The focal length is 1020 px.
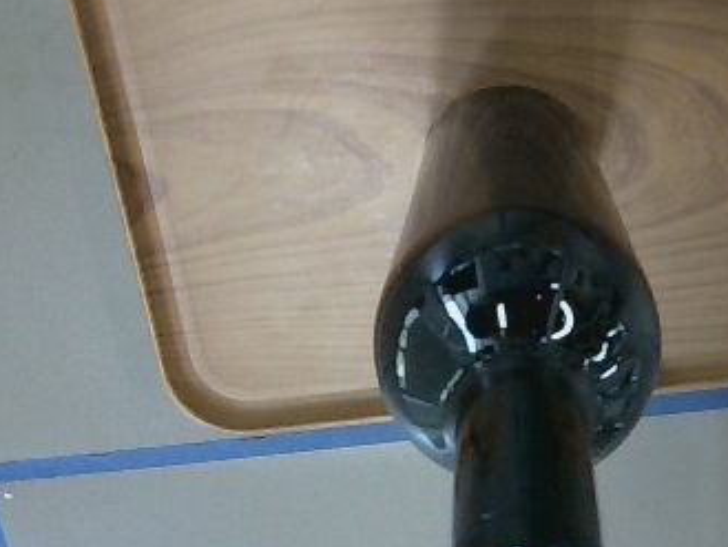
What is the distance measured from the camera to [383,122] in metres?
0.394

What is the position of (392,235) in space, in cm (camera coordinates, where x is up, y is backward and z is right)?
(1.5, -41.2, 1.2)

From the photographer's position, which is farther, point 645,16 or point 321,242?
point 321,242

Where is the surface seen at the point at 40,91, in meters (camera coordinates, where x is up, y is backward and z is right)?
(0.069, -0.405, -0.122)

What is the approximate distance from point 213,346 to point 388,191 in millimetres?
101

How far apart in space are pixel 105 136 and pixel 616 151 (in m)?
0.195

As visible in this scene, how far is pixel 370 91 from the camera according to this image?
38.9cm

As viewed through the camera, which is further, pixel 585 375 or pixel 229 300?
pixel 229 300

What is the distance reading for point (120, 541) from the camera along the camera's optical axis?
1.595 ft

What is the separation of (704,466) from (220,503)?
0.705 ft

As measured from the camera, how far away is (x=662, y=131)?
1.254ft

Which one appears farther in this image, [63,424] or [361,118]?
[63,424]

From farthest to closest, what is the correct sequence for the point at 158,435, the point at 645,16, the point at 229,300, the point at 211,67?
1. the point at 158,435
2. the point at 229,300
3. the point at 211,67
4. the point at 645,16

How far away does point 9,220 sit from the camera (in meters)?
0.428

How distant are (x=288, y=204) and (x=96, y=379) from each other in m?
0.117

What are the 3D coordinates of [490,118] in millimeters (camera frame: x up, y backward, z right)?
(52, -341, 42)

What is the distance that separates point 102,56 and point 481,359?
0.230 m

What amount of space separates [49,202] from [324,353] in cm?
12.4

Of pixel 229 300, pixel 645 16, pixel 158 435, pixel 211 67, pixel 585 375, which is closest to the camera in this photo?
pixel 585 375

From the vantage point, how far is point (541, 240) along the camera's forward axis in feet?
0.797

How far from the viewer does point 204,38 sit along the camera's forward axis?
38.8cm

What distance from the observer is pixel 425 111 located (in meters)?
0.390

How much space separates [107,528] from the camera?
48.4 cm
